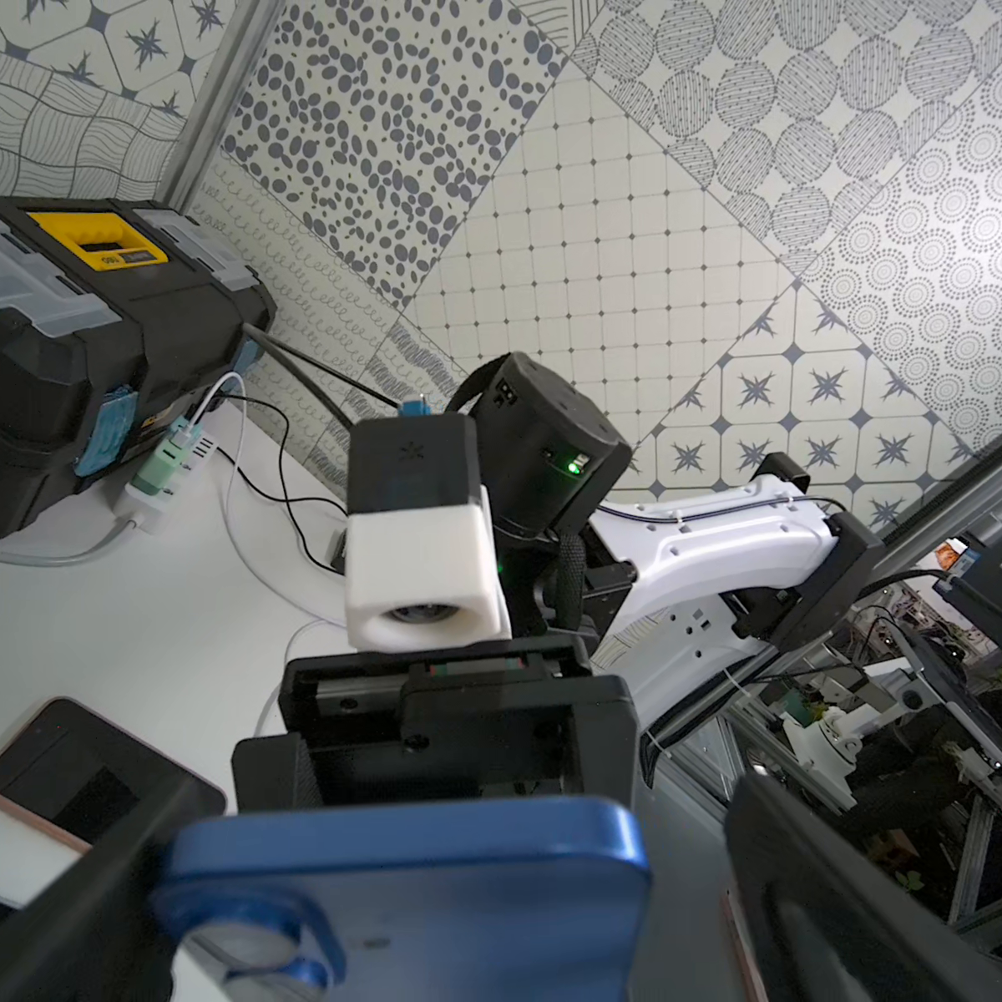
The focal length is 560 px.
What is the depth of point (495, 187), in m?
0.710
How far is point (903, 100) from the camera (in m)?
0.600
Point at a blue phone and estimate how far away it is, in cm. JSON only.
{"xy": [463, 899], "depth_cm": 7.6}
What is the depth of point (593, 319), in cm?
73.2
